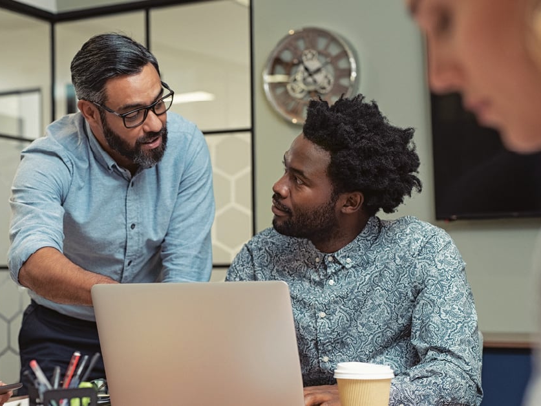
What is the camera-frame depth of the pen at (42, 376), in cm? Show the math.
Opposite edges: (30, 360), (48, 389)
Real span across the view ≈ 4.3 cm
Apparent span = √((48 - 30)² + (389 - 360)²) = 34 px
Focal length ≈ 830 px
Depth = focal length · real span / apparent span = 830 · 4.3 / 34 = 105.0 cm
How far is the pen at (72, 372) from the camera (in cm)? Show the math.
Opposite edges: (78, 351), (64, 388)
Real span across the view ≈ 5.1 cm
Apparent span = √((78 - 64)² + (388 - 351)²) = 40 px
Depth = focal length · real span / apparent span = 830 · 5.1 / 40 = 105.8 cm
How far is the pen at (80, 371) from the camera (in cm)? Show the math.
Opposite edges: (88, 355), (72, 387)
Real span across the view ≈ 4.6 cm
Apparent span = √((88 - 72)² + (387 - 355)²) = 36 px
Depth = focal length · real span / apparent span = 830 · 4.6 / 36 = 106.1 cm
